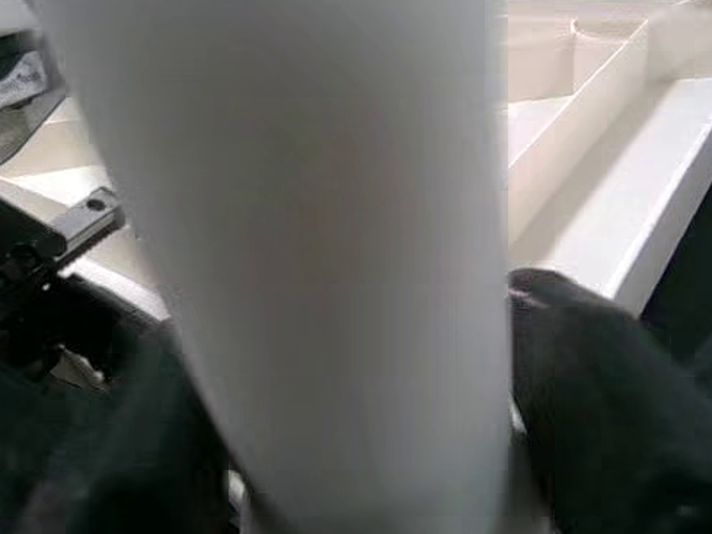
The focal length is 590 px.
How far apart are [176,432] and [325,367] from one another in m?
0.019

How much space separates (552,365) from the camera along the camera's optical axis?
0.227 ft

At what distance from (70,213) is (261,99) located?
11.8 cm

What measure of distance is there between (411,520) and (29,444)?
91 mm

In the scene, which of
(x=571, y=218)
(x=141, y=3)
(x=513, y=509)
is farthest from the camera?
(x=571, y=218)

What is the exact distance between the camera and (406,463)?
0.196 feet

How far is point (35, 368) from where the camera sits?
0.140 meters

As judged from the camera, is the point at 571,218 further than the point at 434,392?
Yes

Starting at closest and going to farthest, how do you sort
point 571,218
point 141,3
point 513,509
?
point 141,3
point 513,509
point 571,218

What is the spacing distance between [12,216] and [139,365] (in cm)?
8.9

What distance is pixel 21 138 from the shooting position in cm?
12.4

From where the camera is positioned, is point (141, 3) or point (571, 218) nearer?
point (141, 3)

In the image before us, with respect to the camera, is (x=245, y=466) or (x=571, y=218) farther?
(x=571, y=218)

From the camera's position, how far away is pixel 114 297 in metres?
0.148

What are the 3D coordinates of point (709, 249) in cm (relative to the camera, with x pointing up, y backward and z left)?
(0.7, -22.1, -13.0)

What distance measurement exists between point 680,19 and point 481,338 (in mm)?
308

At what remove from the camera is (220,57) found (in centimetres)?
4.8

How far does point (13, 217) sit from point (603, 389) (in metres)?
0.129

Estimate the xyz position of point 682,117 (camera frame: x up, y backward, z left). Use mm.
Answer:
(71, -283, -154)

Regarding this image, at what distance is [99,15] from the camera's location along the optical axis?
47 mm

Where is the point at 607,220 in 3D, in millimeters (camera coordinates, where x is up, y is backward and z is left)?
(19, -241, -101)

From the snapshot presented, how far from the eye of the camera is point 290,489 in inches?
2.45

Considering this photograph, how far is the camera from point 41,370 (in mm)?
142
